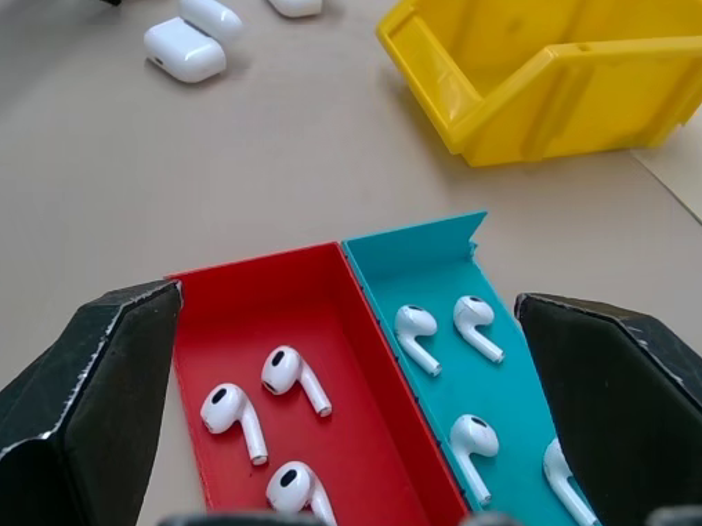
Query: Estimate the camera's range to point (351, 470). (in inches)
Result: 7.7 in from the camera.
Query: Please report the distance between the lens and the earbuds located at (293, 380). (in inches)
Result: The depth is 8.2 in.
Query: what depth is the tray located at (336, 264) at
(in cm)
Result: I'd say 22.5 cm.
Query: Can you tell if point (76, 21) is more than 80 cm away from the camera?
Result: No.
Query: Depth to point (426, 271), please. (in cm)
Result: I'd say 25.8 cm.
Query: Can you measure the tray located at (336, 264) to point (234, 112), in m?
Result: 0.147 m or so.
